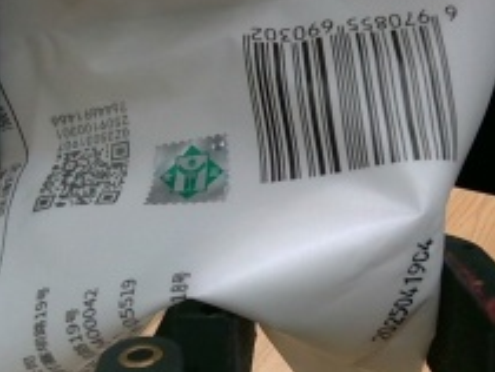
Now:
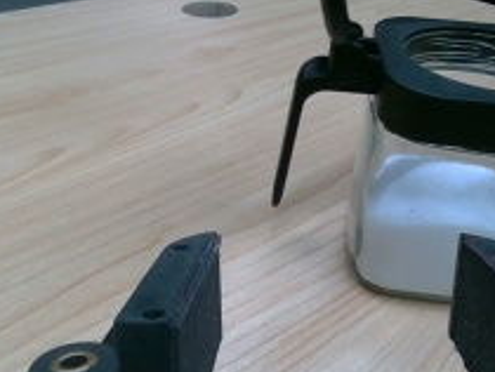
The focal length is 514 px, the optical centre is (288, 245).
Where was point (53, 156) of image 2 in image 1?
out of view
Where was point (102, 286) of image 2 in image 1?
out of view
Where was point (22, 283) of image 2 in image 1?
out of view
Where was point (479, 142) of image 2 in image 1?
out of view
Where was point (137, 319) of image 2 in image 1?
on the gripper
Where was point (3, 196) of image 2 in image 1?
out of view
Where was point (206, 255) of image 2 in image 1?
on the gripper
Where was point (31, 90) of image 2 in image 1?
out of view
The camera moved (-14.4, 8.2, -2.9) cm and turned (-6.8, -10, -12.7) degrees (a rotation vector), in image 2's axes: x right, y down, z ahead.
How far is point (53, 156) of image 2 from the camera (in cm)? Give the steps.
Match in image 1: out of view, so can't triangulate
Depth ≈ 25.6 cm
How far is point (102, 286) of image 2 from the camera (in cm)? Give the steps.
Match in image 1: out of view, so can't triangulate
Depth ≈ 19.1 cm
